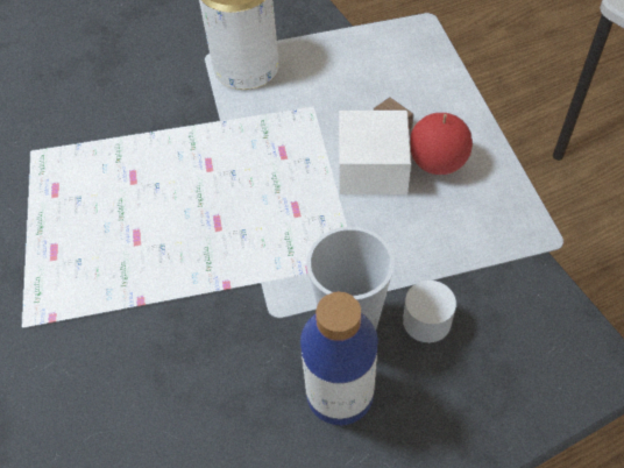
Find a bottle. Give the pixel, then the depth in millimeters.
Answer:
(339, 360), 476 millimeters

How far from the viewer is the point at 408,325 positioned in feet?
1.947

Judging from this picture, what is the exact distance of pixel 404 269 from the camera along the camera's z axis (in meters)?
0.638

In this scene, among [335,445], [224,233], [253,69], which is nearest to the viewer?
[335,445]

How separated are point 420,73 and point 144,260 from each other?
1.212 ft

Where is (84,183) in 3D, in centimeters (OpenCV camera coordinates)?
(-22.6, -5.0, 71.4)

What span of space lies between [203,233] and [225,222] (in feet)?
0.076

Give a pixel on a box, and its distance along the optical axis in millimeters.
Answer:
(374, 153), 660 millimeters

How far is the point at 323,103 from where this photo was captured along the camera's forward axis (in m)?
0.769

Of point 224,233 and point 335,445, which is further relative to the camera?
point 224,233

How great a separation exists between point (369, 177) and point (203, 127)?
19.9cm

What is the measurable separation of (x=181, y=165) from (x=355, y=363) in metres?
0.332

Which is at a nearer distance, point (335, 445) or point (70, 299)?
point (335, 445)

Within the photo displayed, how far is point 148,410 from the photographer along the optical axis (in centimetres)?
57.2

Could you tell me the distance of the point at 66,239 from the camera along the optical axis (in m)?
0.674

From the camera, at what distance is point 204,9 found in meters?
0.715

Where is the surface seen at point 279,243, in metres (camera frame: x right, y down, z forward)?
(-0.030, 0.009, 0.661)

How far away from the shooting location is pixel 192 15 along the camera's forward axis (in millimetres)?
869

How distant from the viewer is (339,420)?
0.550 m

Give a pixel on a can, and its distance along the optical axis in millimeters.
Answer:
(240, 26), 712 millimeters
